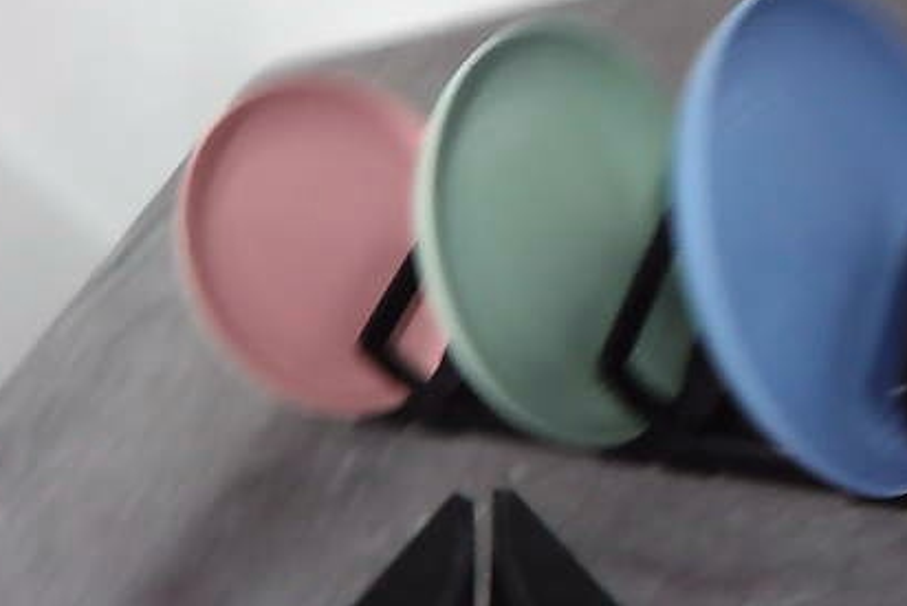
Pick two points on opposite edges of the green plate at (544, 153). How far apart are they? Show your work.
Real size ≈ 18.3 cm
Opposite edges: (518, 426), (558, 22)
Size in the image = √((558 − 518)² + (426 − 22)²) = 406 px
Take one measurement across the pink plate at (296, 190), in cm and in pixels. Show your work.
Real size ≈ 18.5 cm
Opposite edges: (286, 397), (305, 78)
Size in the image = √((305 − 286)² + (397 − 78)²) = 320 px
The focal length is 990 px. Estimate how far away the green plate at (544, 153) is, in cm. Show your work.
Distance from the camera = focal length × real size / size in the image = 990 × 18.3 / 406 = 44.6 cm
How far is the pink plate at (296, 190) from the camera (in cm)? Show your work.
Distance from the camera = focal length × real size / size in the image = 990 × 18.5 / 320 = 57.2 cm
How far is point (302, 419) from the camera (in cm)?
65.8
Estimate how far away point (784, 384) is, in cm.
36.6
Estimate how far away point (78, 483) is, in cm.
74.2
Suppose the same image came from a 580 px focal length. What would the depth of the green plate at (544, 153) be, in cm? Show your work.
Distance from the camera = focal length × real size / size in the image = 580 × 18.3 / 406 = 26.1 cm
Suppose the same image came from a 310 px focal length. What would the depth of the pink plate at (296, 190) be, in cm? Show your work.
Distance from the camera = focal length × real size / size in the image = 310 × 18.5 / 320 = 17.9 cm
